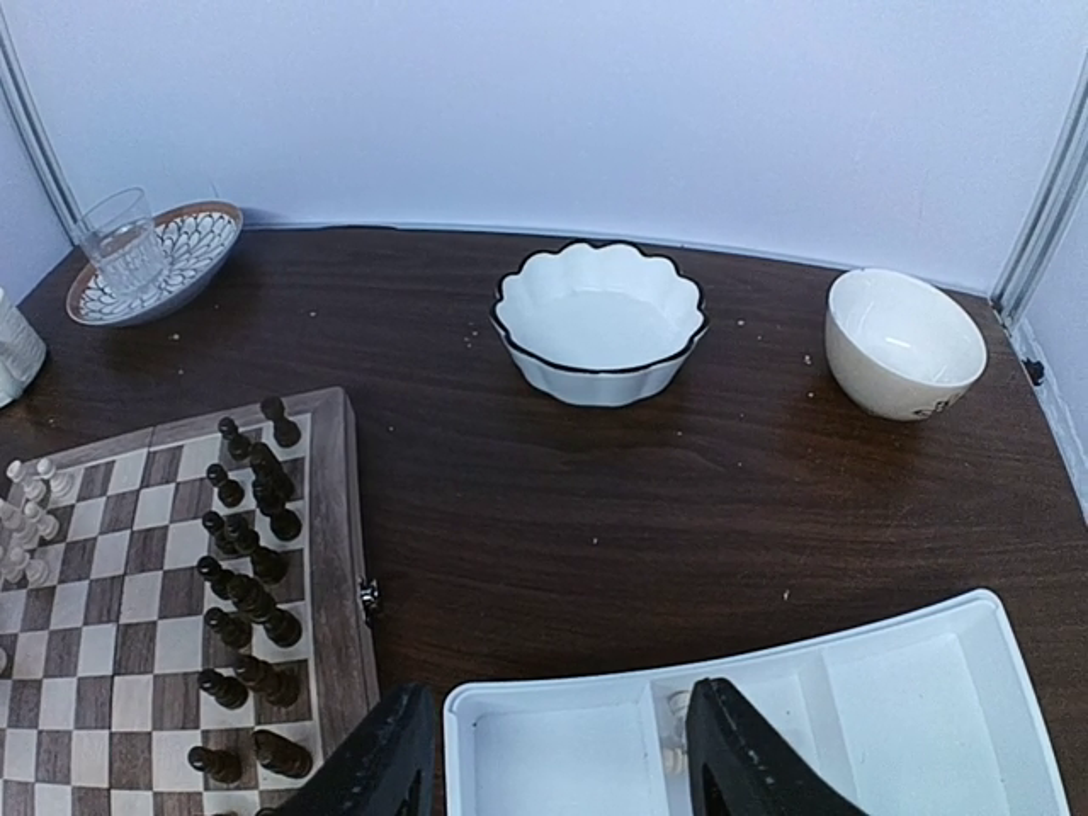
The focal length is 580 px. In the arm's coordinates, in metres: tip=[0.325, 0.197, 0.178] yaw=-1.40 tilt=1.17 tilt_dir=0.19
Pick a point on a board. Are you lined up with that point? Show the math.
Board: pixel (107, 645)
Spot straight below the gripper: (579, 792)
Error right in the picture ~ -0.248 m
Error up in the picture ~ 0.039 m
Picture right, in the arm's axes = (cos(yaw), sin(yaw)) = (cos(-1.40), sin(-1.40)) = (0.170, -0.985)
Picture up, in the arm's axes = (-sin(yaw), cos(yaw)) = (0.985, 0.170)
Move = error right * picture right + error up * picture up = -0.248 * (0.170, -0.985) + 0.039 * (0.985, 0.170) = (-0.004, 0.251) m
Goal = tip + move = (0.325, 0.197) + (-0.004, 0.251) = (0.321, 0.448) m
Length of the move = sqrt((-0.004)**2 + 0.251**2) = 0.251 m
Lined up (within 0.02 m)? 0.251 >= 0.02, so no
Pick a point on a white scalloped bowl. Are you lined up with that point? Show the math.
White scalloped bowl: pixel (602, 323)
Spot straight below the gripper: (579, 792)
Error right in the picture ~ 0.025 m
Error up in the picture ~ 0.299 m
Picture right, in the arm's axes = (cos(yaw), sin(yaw)) = (cos(-1.40), sin(-1.40)) = (0.170, -0.985)
Picture up, in the arm's axes = (-sin(yaw), cos(yaw)) = (0.985, 0.170)
Move = error right * picture right + error up * picture up = 0.025 * (0.170, -0.985) + 0.299 * (0.985, 0.170) = (0.299, 0.026) m
Goal = tip + move = (0.325, 0.197) + (0.299, 0.026) = (0.624, 0.223) m
Length of the move = sqrt(0.299**2 + 0.026**2) = 0.300 m
Lined up (within 0.02 m)? 0.300 >= 0.02, so no
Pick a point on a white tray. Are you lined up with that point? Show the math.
White tray: pixel (912, 709)
Spot straight below the gripper: (579, 792)
Error right in the picture ~ 0.168 m
Error up in the picture ~ 0.018 m
Picture right, in the arm's axes = (cos(yaw), sin(yaw)) = (cos(-1.40), sin(-1.40)) = (0.170, -0.985)
Picture up, in the arm's axes = (-sin(yaw), cos(yaw)) = (0.985, 0.170)
Move = error right * picture right + error up * picture up = 0.168 * (0.170, -0.985) + 0.018 * (0.985, 0.170) = (0.046, -0.162) m
Goal = tip + move = (0.325, 0.197) + (0.046, -0.162) = (0.371, 0.035) m
Length of the move = sqrt(0.046**2 + (-0.162)**2) = 0.168 m
Lined up (within 0.02 m)? 0.168 >= 0.02, so no
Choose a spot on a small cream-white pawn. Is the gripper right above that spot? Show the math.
Small cream-white pawn: pixel (62, 480)
Spot straight below the gripper: (579, 792)
Error right in the picture ~ -0.340 m
Error up in the picture ~ 0.139 m
Picture right, in the arm's axes = (cos(yaw), sin(yaw)) = (cos(-1.40), sin(-1.40)) = (0.170, -0.985)
Picture up, in the arm's axes = (-sin(yaw), cos(yaw)) = (0.985, 0.170)
Move = error right * picture right + error up * picture up = -0.340 * (0.170, -0.985) + 0.139 * (0.985, 0.170) = (0.079, 0.359) m
Goal = tip + move = (0.325, 0.197) + (0.079, 0.359) = (0.404, 0.556) m
Length of the move = sqrt(0.079**2 + 0.359**2) = 0.368 m
Lined up (within 0.02 m)? 0.368 >= 0.02, so no
